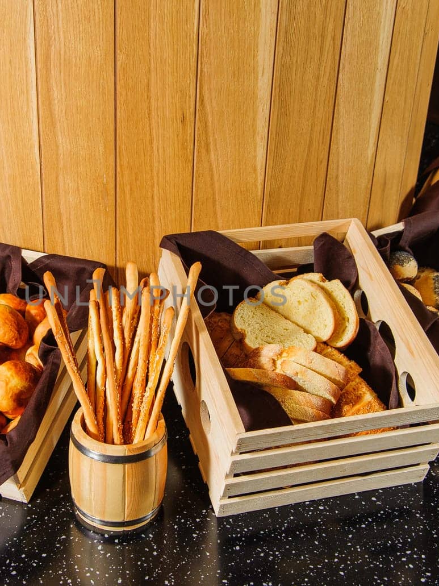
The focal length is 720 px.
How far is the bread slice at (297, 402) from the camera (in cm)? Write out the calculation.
Edges: (264, 390), (327, 401)
Physical span ≈ 10.2 cm
Apparent span = sqrt((327 - 264)^2 + (401 - 390)^2) = 64 px
Depth = focal length * physical span / apparent span = 720 * 10.2 / 64 = 114.7 cm
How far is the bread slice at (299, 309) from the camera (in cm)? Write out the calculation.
Edges: (268, 284), (333, 331)
Physical span ≈ 14.9 cm
Apparent span = sqrt((333 - 268)^2 + (331 - 284)^2) = 80 px
Depth = focal length * physical span / apparent span = 720 * 14.9 / 80 = 134.1 cm
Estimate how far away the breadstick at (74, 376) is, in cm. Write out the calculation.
Edges: (48, 299), (99, 439)
Physical span ≈ 21.8 cm
Apparent span = sqrt((99 - 48)^2 + (439 - 299)^2) = 149 px
Depth = focal length * physical span / apparent span = 720 * 21.8 / 149 = 105.3 cm
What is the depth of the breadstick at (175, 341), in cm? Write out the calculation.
Edges: (197, 261), (148, 439)
Physical span ≈ 27.8 cm
Apparent span = sqrt((197 - 148)^2 + (439 - 261)^2) = 185 px
Depth = focal length * physical span / apparent span = 720 * 27.8 / 185 = 108.2 cm
